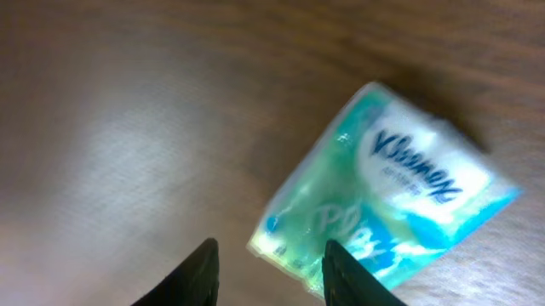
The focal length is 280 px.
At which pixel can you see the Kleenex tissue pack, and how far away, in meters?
[387, 200], 0.100 meters

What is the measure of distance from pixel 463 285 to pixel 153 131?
16.0cm

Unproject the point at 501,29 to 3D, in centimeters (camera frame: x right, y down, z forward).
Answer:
(7.2, -3.8, 8.6)

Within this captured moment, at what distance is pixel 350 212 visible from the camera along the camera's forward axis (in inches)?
4.09

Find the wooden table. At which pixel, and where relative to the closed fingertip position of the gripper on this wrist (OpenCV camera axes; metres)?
(128,127), offset (-0.077, -0.048, 0.056)

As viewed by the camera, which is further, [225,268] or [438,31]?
[225,268]

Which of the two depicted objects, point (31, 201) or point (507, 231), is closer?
point (507, 231)

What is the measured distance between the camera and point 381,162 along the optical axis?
0.099m

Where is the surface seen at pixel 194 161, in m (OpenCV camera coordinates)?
(-0.039, 0.005, 0.142)

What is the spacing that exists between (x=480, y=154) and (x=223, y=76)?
0.344 feet

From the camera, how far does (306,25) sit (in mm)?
104

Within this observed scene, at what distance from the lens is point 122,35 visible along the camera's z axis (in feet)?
0.437

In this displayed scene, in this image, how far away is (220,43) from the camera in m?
0.118

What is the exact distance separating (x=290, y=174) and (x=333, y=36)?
59mm

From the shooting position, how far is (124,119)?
14.9cm

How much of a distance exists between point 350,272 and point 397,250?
0.142 feet

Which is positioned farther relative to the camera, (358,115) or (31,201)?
(31,201)

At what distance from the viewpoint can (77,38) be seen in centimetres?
14.3

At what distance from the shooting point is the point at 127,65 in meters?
0.138
